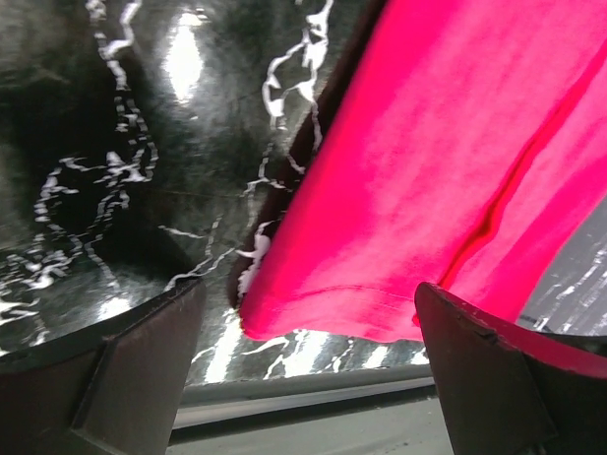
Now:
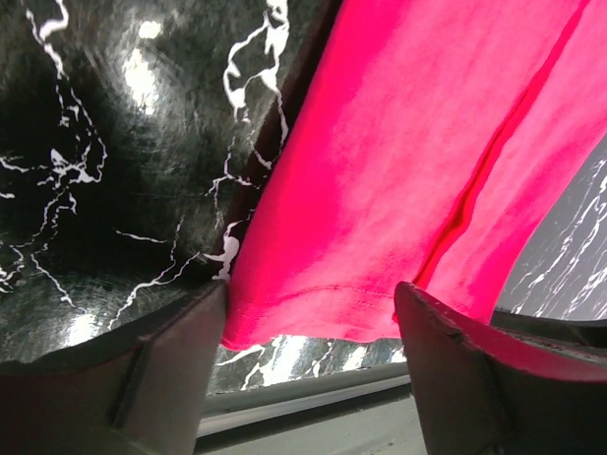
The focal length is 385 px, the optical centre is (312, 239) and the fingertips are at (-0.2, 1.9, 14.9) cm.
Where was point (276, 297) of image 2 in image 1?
[299, 292]
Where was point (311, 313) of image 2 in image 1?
[333, 311]
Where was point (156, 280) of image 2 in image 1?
[193, 272]
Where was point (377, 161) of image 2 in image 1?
[405, 169]
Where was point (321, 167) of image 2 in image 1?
[350, 174]
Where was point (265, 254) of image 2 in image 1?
[291, 252]
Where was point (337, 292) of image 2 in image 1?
[360, 292]
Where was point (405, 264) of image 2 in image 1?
[428, 269]
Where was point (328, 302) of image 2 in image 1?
[350, 301]
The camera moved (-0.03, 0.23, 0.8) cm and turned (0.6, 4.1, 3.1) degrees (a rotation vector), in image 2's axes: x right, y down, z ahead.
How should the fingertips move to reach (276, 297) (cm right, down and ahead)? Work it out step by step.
Match in image 1: (299, 292)
Lens distortion: small
Corrected for the turn = (299, 292) rotated by (-0.6, -4.1, -3.1) degrees = (274, 298)
Parallax in x = 274 − 276 = -2 px, too small to triangulate
Depth ≈ 15.2 cm
Right of the camera = (x − centre x) × depth ÷ focal length = (276 − 312) × 15.2 ÷ 385 = -1.4 cm
Down from the camera = (y − centre y) × depth ÷ focal length = (297 − 239) × 15.2 ÷ 385 = 2.3 cm
Offset = (right, down, depth) − fingertips = (-1.4, 2.3, 15.2) − (-0.2, 1.9, 14.9) = (-1.2, 0.4, 0.3) cm
Between the fingers? yes
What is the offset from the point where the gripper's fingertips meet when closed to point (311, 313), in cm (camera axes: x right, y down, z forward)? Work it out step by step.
Match in image 1: (333, 311)
Lens distortion: small
Corrected for the turn = (333, 311) rotated by (-0.6, -4.1, -3.1) degrees = (309, 315)
Parallax in x = 309 − 311 = -2 px, too small to triangulate
Depth ≈ 17.8 cm
Right of the camera = (x − centre x) × depth ÷ focal length = (311 − 312) × 17.8 ÷ 385 = 0.0 cm
Down from the camera = (y − centre y) × depth ÷ focal length = (313 − 239) × 17.8 ÷ 385 = 3.4 cm
Offset = (right, down, depth) − fingertips = (0.0, 3.4, 17.8) − (-0.2, 1.9, 14.9) = (0.2, 1.5, 2.9) cm
Between the fingers? no
